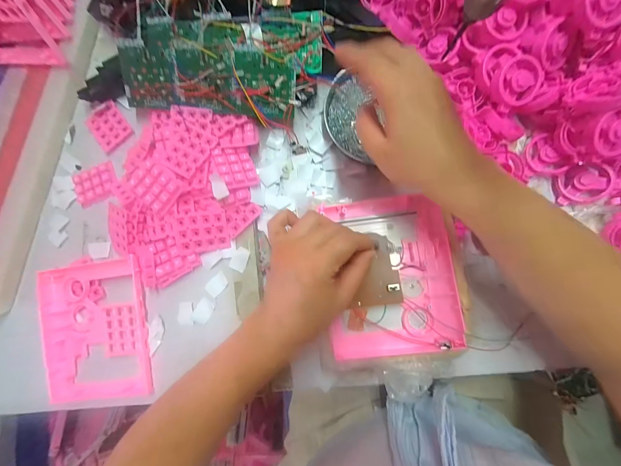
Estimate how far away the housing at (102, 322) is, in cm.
34.2
